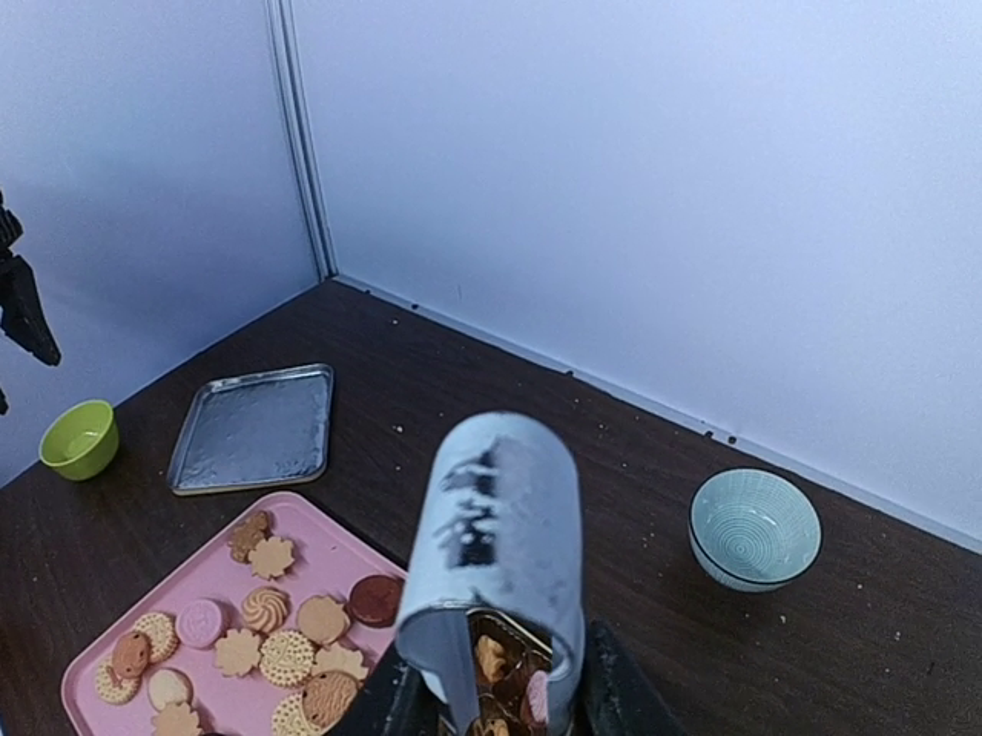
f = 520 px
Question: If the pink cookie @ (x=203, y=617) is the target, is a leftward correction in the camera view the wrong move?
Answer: no

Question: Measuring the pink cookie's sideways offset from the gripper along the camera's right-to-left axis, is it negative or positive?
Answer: positive

